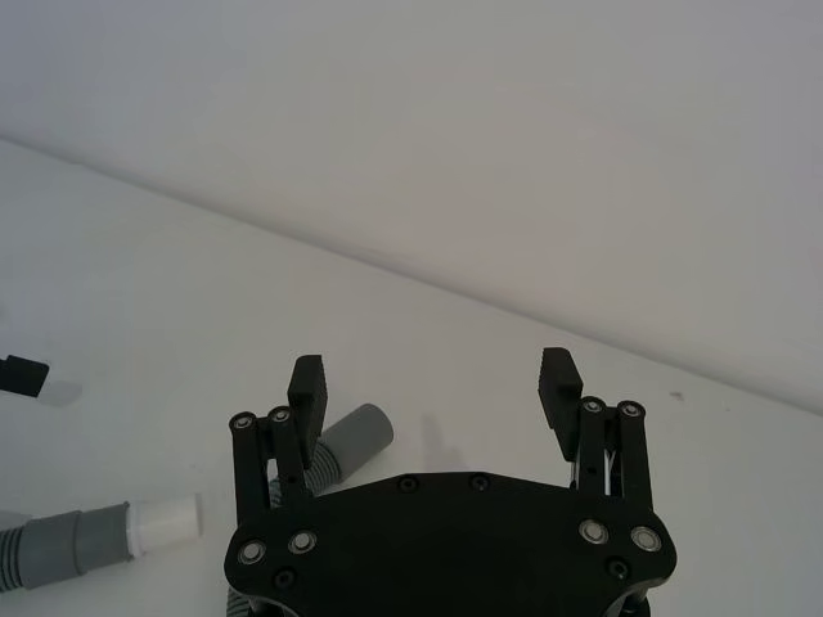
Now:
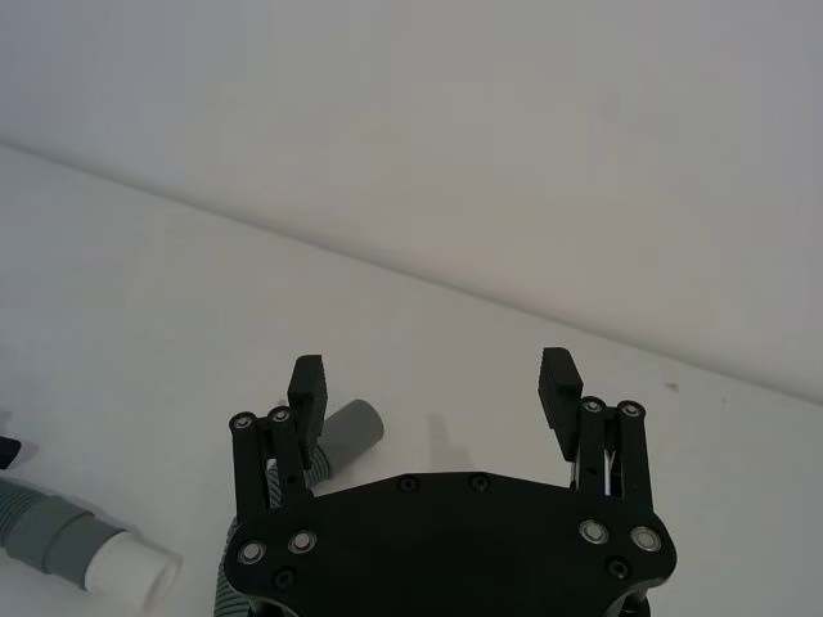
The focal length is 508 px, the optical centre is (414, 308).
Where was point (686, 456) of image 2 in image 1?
[686, 462]
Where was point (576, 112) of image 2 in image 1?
[584, 123]
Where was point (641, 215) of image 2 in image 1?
[644, 225]
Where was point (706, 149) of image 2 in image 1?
[710, 162]
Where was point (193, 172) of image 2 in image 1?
[203, 174]
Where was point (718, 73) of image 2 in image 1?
[723, 89]
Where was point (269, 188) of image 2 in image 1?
[278, 191]
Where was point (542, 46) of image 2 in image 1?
[552, 59]
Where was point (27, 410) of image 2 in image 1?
[41, 407]
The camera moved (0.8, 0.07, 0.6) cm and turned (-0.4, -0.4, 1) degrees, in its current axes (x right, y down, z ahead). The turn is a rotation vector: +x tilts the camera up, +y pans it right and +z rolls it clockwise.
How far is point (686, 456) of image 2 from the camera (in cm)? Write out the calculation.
In image 1: (686, 462)
Lens distortion: small
With the camera's turn undone = (686, 462) rotated by (0.4, 0.4, -1) degrees = (693, 454)
Shift in x = 693 − 686 = 7 px, too small to triangulate
Depth ≈ 33.6 cm
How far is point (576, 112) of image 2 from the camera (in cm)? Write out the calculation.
In image 1: (584, 123)
Lens distortion: small
With the camera's turn undone = (584, 123) rotated by (0.4, 0.4, -1) degrees = (585, 116)
Shift in x = 585 − 576 = 9 px, too small to triangulate
Depth ≈ 33.3 cm
